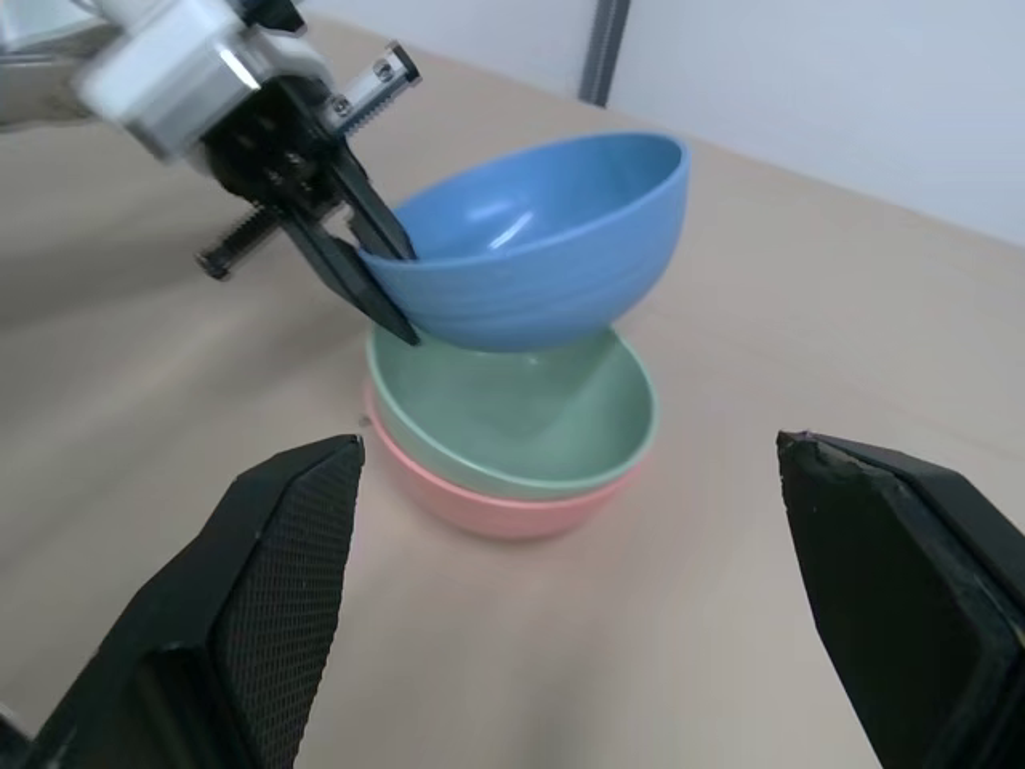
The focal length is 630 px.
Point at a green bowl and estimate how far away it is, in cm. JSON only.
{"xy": [550, 423], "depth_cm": 32.1}
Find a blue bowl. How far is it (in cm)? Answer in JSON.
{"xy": [514, 279], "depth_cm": 21.7}
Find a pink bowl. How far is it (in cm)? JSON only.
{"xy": [489, 516], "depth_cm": 26.1}
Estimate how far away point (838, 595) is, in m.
0.080
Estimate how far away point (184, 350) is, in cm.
35.1
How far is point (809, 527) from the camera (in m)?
0.088
